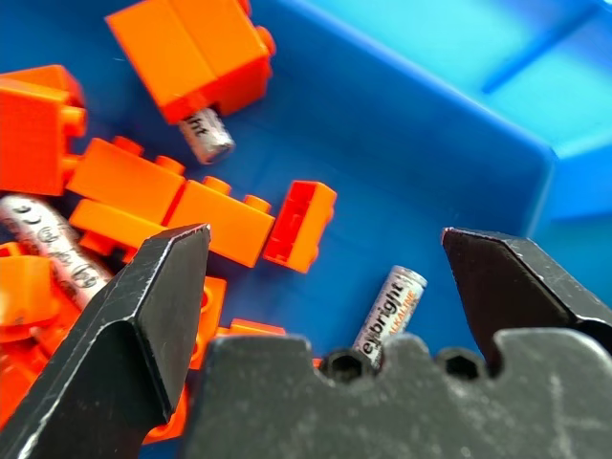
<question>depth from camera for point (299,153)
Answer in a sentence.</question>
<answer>The distance from the camera to point (299,153) comes out to 148 mm.</answer>
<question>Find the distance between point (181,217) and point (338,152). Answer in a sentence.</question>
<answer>Point (181,217) and point (338,152) are 67 mm apart.</answer>
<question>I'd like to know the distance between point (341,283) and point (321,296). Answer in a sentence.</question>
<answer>Point (341,283) and point (321,296) sit about 9 mm from each other.</answer>
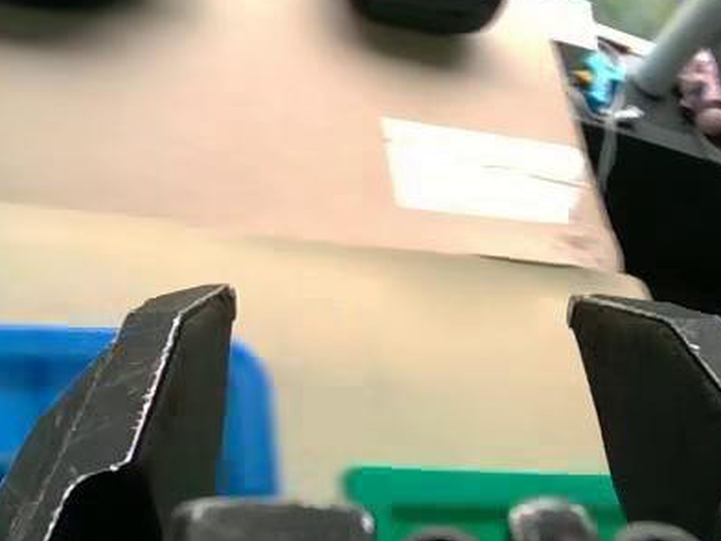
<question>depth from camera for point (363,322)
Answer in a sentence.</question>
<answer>The distance from the camera to point (363,322) comes out to 282 mm.</answer>
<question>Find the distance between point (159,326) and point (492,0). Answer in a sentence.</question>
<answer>Point (159,326) and point (492,0) are 381 mm apart.</answer>
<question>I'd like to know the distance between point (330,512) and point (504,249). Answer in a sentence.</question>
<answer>Point (330,512) and point (504,249) sit about 295 mm from each other.</answer>
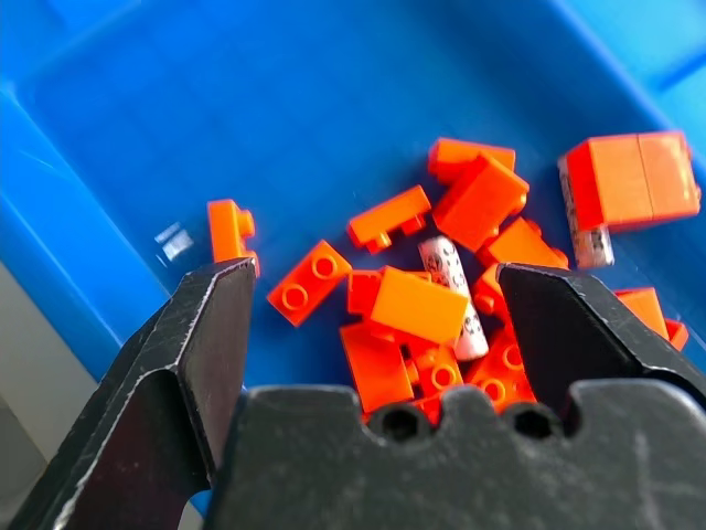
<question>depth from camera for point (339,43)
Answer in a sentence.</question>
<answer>The distance from the camera to point (339,43) comes out to 186 mm.</answer>
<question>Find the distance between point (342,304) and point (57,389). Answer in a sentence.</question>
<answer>Point (342,304) and point (57,389) are 112 mm apart.</answer>
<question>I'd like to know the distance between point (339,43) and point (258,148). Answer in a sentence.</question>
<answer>Point (339,43) and point (258,148) sit about 58 mm from each other.</answer>
